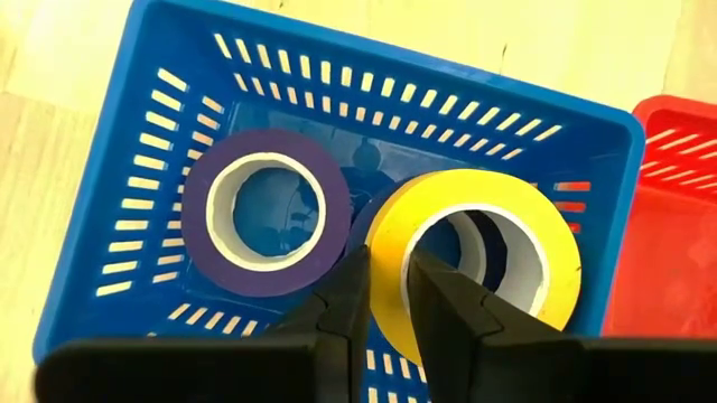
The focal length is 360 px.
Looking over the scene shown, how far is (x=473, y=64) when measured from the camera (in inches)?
6.39

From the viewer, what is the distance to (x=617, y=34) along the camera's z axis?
165 millimetres

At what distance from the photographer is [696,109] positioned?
111 mm

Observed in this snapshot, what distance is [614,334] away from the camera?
16.1cm

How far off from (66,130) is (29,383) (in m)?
0.108

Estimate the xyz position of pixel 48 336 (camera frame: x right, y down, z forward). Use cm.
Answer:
(-8.2, 3.6, 9.6)

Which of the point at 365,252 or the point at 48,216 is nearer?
the point at 365,252

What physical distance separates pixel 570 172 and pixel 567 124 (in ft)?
0.071

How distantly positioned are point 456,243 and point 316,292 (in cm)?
9.4

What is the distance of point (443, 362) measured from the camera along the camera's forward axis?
7.4 cm

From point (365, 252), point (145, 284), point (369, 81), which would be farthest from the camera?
point (369, 81)

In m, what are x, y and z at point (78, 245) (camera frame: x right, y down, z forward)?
(-0.075, 0.012, 0.098)

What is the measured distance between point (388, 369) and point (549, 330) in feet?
0.275

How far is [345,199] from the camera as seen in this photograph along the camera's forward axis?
0.433 ft

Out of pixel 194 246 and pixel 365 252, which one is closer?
pixel 365 252

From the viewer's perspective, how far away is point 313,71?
0.390 ft

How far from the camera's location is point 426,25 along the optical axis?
0.162m

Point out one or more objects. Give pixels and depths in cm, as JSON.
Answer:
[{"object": "yellow tape roll", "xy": [476, 269], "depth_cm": 13.1}, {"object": "blue-purple tape roll", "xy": [263, 213], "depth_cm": 15.5}]
